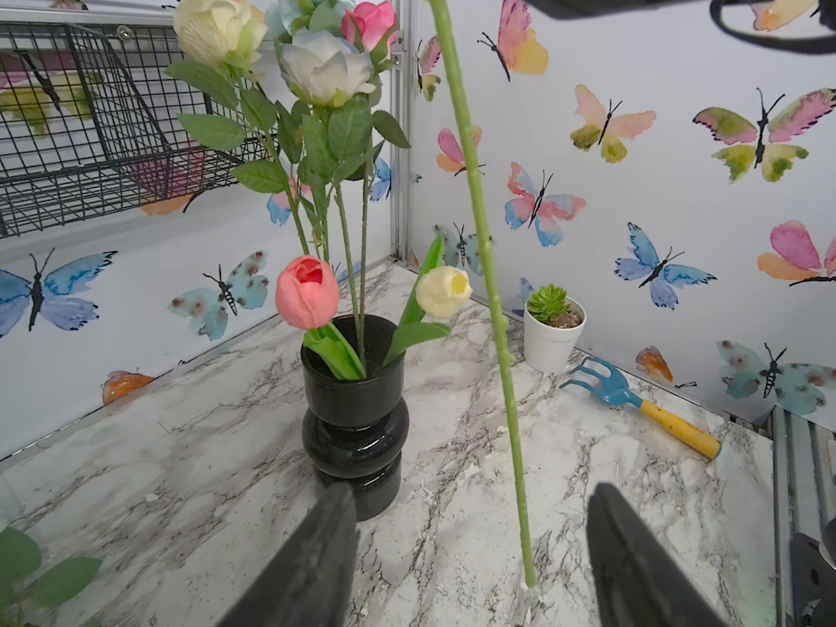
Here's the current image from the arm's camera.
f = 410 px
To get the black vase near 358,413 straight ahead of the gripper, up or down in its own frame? down
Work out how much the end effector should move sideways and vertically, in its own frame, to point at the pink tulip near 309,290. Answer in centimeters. 8.4 centimeters left / 2.4 centimeters down
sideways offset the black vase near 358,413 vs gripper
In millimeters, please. 91 millimeters left
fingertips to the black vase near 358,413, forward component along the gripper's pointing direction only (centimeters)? 20.0 centimeters
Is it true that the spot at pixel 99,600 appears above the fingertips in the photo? no
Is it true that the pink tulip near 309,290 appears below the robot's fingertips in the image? no
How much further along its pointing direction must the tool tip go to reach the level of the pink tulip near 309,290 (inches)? 5.1 inches
